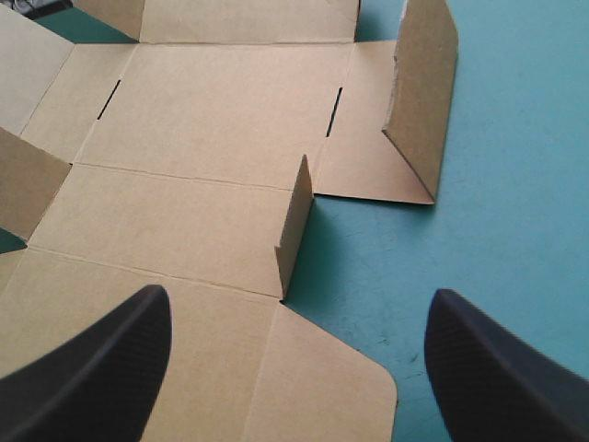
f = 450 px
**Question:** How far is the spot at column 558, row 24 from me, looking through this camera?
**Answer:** About 0.414m from the camera.

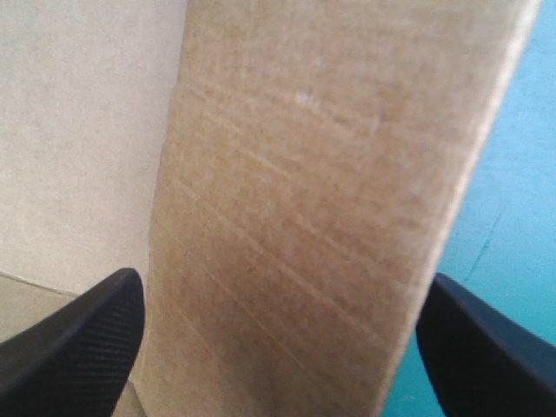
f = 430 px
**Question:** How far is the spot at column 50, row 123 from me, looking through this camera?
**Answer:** About 0.193m from the camera.

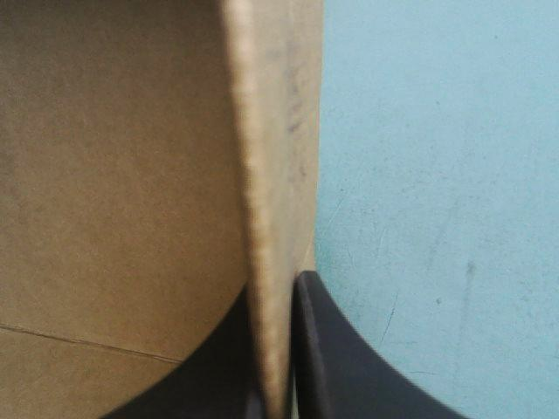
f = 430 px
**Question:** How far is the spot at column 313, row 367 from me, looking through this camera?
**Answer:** About 0.075m from the camera.

